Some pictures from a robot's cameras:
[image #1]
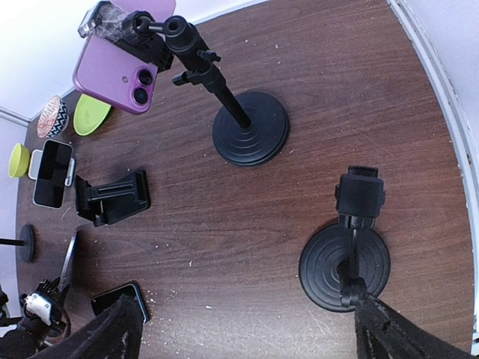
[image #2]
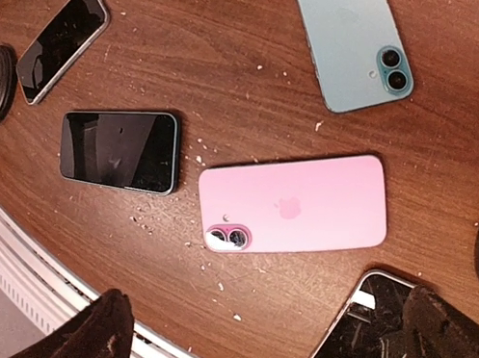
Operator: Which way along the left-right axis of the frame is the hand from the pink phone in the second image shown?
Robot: Left
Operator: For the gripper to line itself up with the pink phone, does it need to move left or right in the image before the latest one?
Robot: Left
